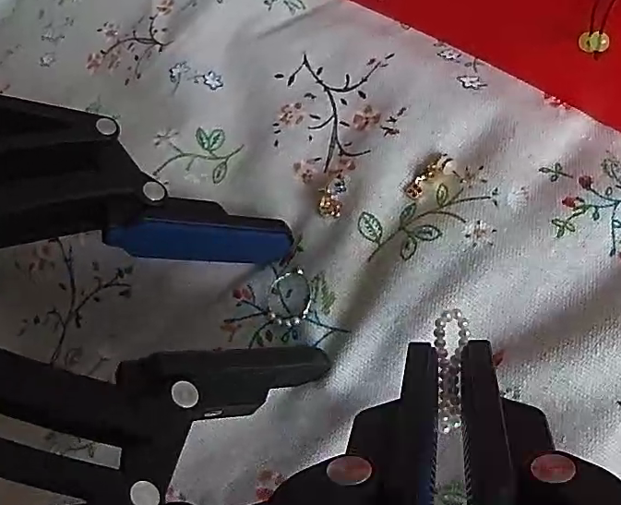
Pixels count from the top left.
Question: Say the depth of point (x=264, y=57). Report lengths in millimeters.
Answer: 217

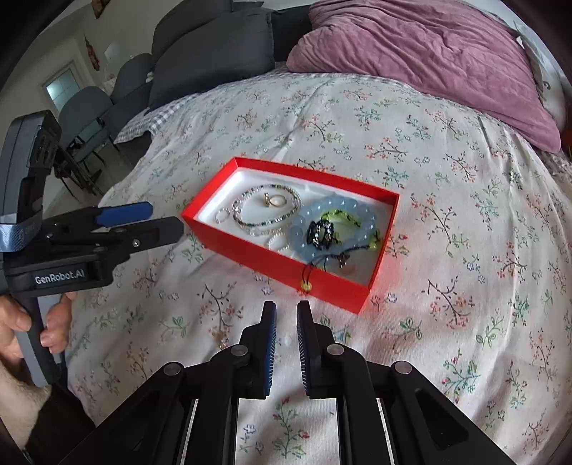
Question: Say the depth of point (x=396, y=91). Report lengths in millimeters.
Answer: 296

